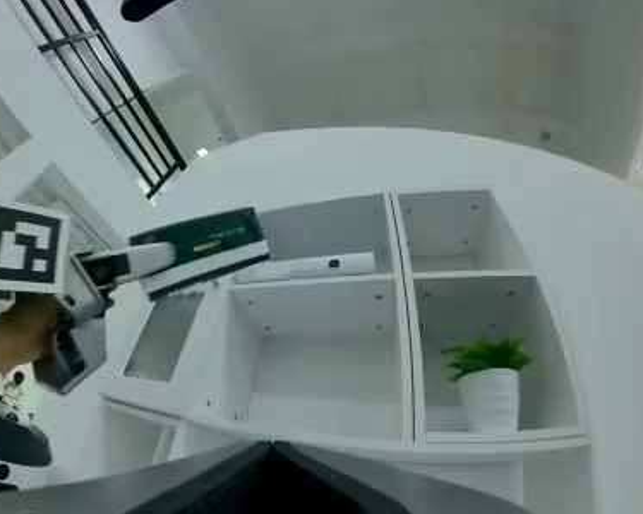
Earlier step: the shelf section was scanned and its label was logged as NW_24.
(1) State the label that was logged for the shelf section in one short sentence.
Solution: The shelf section's label was logged as NW_24.
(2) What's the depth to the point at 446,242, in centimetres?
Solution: The distance between the lens and the point at 446,242 is 79.8 centimeters.
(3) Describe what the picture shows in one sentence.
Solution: A gripper with a square black-and-white marker holds a dark green and white box near a white shelving unit that has a leafy plant in one of its compartments.
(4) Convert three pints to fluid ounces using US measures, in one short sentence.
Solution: Three US pints equal 48 US fluid ounces.
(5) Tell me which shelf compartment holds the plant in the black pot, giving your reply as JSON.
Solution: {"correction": "the plant's pot is white, not black", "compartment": "lower right"}
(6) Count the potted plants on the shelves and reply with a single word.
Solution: One
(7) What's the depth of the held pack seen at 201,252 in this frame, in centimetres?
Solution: Along the camera's viewing axis, the held pack seen at 201,252 is 27.6 centimeters out.
